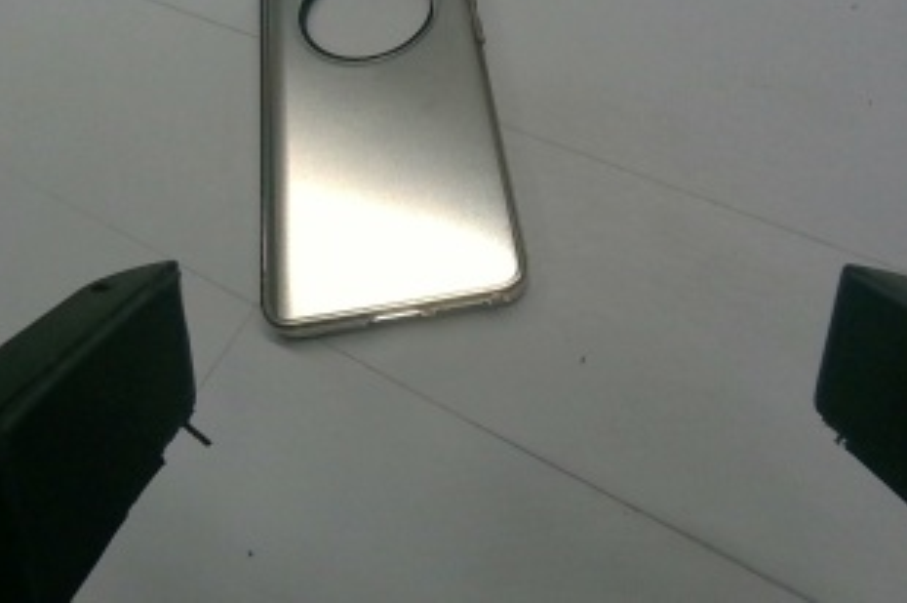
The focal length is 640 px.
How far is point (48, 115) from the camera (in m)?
0.247
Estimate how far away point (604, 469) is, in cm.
16.6
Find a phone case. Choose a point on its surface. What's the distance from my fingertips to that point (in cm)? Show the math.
Where the fingertips would meet: pixel (493, 288), depth ≈ 11.2 cm
Phone case: pixel (390, 218), depth ≈ 20.7 cm
Forward = object depth - fingertip depth = 20.7 - 11.2 = 9.5 cm
Right of the fingertips ≈ -2.6 cm
Down from the fingertips ≈ -1.7 cm
Total distance = sqrt(forward^2 + right^2 + down^2) = sqrt(9.5^2 + (-2.6)^2 + (-1.7)^2) = 10.0 cm
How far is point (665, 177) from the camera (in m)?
0.202
